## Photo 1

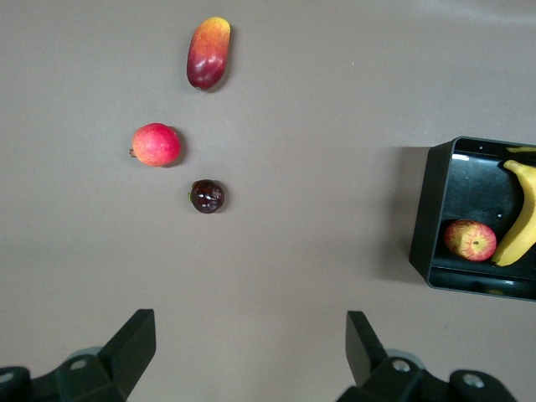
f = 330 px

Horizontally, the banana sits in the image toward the right.
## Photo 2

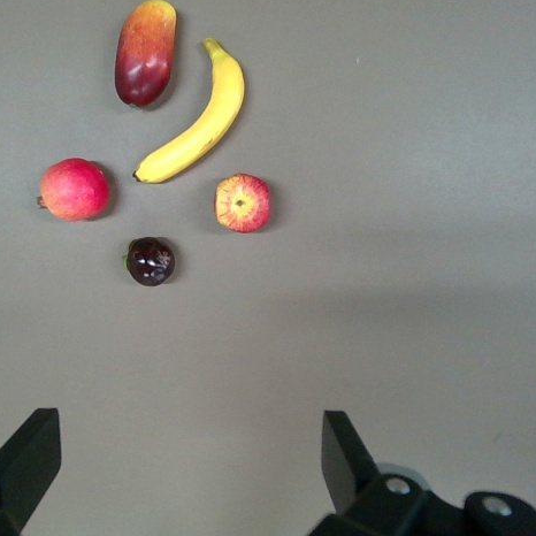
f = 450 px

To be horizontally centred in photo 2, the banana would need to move right.
